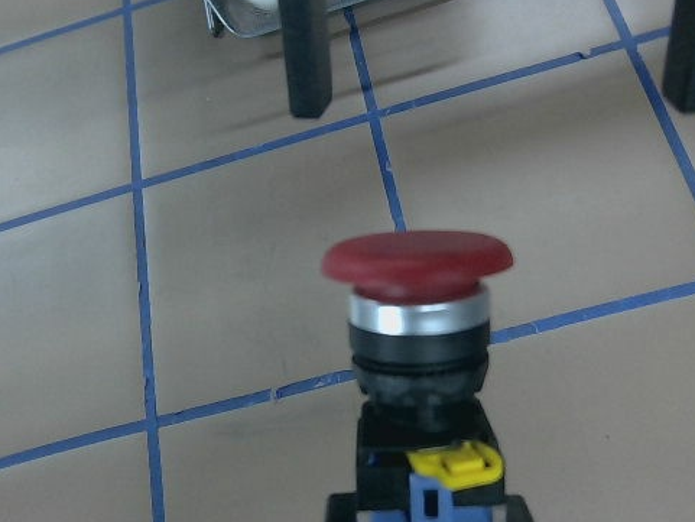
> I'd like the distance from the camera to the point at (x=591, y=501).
~456 mm
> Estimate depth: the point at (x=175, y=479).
~533 mm
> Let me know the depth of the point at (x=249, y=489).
~516 mm
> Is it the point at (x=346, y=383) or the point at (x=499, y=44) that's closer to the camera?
the point at (x=346, y=383)
